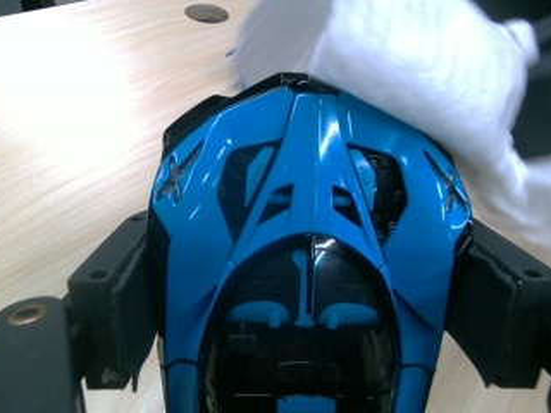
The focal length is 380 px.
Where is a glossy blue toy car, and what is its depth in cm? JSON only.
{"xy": [309, 210], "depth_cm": 6.8}
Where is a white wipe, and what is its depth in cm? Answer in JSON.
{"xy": [419, 55], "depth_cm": 7.1}
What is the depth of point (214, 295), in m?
0.071
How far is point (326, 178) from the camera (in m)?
0.069
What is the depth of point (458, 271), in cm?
7.6
